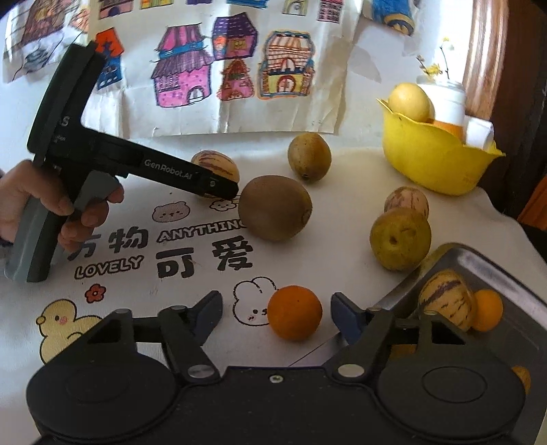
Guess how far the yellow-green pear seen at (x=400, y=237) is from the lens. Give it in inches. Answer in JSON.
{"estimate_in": 7}
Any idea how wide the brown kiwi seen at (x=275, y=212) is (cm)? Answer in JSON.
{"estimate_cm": 6}
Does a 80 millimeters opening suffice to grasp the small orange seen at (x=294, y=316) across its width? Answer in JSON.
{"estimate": true}
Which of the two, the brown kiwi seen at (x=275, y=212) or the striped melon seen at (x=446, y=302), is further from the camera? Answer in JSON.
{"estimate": "brown kiwi"}
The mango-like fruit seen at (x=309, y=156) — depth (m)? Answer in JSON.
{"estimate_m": 0.27}
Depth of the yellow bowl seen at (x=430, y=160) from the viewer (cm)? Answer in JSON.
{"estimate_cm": 27}
